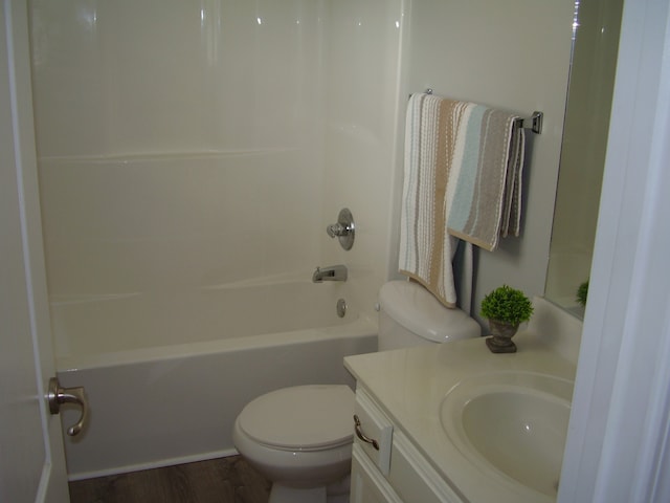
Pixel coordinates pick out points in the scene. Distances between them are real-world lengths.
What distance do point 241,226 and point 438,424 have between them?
189 centimetres

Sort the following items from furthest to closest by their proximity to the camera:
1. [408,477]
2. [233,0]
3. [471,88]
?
[233,0] → [471,88] → [408,477]

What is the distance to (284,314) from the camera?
3.10 metres

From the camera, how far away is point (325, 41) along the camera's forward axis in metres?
2.88

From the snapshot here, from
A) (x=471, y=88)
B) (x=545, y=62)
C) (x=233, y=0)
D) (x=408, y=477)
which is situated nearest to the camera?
(x=408, y=477)

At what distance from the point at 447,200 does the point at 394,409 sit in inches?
28.9

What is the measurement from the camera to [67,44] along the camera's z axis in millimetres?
2570

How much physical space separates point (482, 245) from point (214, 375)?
1.11 metres

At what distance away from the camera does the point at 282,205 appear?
301 cm

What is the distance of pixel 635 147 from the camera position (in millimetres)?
488

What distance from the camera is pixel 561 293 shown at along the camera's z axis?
157cm

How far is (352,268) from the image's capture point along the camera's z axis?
2670 mm

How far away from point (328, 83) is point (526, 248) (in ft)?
5.01

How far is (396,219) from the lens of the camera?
88.7 inches

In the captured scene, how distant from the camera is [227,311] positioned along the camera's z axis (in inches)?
120

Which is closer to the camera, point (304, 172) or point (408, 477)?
point (408, 477)

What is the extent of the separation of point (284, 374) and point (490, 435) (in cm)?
116

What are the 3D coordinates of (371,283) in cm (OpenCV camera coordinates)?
(14, 12, 246)

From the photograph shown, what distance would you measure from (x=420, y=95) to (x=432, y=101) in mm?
89

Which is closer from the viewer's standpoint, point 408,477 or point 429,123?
point 408,477

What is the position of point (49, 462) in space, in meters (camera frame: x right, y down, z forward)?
(-0.45, 0.33, 1.02)

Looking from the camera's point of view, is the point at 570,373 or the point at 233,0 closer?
the point at 570,373

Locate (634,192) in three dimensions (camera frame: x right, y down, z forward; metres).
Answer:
(0.23, -0.05, 0.49)
